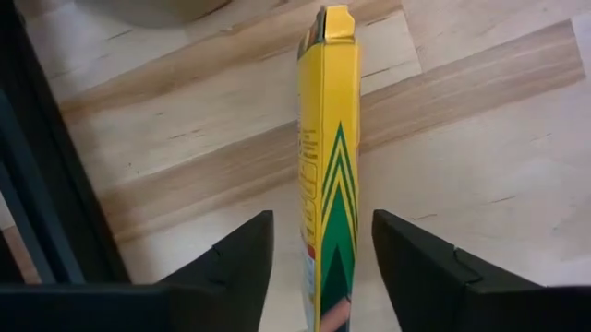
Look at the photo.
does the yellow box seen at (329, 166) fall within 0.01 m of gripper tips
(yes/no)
no
